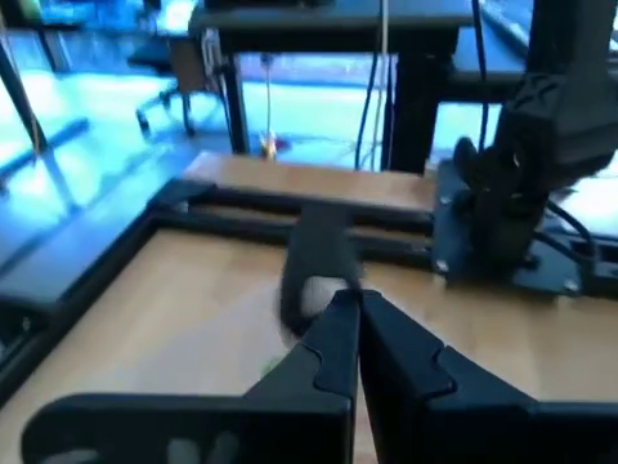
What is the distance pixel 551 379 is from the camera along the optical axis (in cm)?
30.9

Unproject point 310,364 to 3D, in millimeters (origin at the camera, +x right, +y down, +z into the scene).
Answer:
(0, 21, 66)

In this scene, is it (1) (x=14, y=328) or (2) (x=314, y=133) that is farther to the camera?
(2) (x=314, y=133)

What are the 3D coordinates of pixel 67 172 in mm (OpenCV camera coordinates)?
(-1404, -348, 2399)

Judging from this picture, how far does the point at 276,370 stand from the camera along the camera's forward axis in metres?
0.07

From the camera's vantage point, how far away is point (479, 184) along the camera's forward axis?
0.36 m

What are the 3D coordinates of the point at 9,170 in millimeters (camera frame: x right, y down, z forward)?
(-1733, -354, 2376)

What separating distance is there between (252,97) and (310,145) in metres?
0.90

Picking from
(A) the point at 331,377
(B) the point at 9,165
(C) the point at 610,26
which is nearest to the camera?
(A) the point at 331,377

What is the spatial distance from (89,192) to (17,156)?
74.5cm

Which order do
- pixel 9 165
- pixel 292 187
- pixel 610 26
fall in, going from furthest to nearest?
pixel 9 165
pixel 292 187
pixel 610 26

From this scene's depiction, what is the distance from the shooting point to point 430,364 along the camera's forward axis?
66 mm

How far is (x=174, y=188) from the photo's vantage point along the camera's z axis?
1.621ft

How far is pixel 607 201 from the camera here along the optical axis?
0.45m

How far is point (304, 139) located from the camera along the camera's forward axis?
2501 millimetres

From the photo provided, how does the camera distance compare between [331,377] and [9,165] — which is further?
[9,165]

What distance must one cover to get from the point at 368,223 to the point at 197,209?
199mm

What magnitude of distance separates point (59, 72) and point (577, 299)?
4419 millimetres

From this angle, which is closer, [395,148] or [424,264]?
[424,264]

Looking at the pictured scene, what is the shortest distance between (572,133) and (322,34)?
48.0 centimetres

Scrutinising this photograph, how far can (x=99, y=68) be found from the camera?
3554mm

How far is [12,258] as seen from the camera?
1805 mm

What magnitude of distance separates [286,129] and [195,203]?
2.23 m
